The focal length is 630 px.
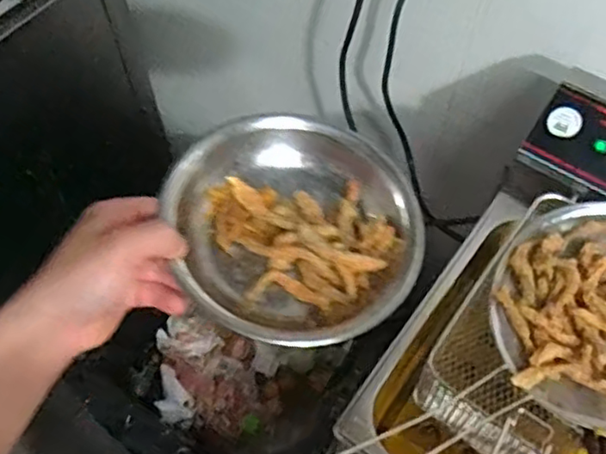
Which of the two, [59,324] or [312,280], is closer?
[59,324]

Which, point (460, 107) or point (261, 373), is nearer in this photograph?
point (460, 107)

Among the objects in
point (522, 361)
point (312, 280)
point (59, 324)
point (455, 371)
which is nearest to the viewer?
point (59, 324)

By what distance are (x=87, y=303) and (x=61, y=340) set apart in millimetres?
25

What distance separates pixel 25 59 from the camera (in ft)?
2.946

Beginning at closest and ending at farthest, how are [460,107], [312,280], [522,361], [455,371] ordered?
[312,280] < [522,361] < [455,371] < [460,107]

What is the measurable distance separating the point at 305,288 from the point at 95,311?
0.140 metres

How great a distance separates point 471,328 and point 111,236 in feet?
1.256

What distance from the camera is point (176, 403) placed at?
96.9 cm

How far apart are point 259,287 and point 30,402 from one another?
157 mm

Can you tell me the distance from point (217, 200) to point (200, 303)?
0.083m

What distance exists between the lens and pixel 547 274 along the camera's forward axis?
20.83 inches

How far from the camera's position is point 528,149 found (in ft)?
2.045

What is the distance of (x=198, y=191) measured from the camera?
0.441 meters

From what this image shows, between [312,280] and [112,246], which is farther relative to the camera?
[312,280]

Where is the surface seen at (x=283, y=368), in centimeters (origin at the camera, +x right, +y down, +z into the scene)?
(-3.3, 23.7, 105.6)

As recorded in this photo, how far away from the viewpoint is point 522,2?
68.4cm

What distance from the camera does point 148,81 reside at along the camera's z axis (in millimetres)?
1140

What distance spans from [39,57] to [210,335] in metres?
0.497

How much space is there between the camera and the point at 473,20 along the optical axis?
72.1 cm

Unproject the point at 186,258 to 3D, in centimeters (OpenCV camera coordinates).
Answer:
(-7.6, 2.1, 41.2)

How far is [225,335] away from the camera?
1040 millimetres

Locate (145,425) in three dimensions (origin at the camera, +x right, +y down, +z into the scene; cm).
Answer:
(-22.1, 27.7, 87.9)
